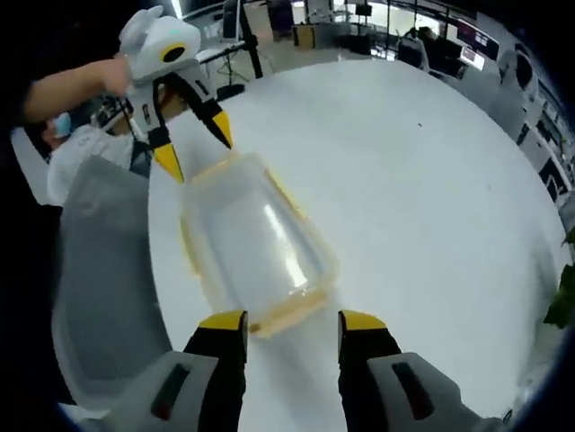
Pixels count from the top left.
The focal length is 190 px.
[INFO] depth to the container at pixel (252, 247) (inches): 9.3
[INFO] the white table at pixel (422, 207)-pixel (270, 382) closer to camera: pixel (270, 382)
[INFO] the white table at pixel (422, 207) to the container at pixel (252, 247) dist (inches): 9.8
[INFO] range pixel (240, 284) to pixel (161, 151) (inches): 7.1
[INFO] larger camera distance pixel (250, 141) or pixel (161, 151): pixel (250, 141)
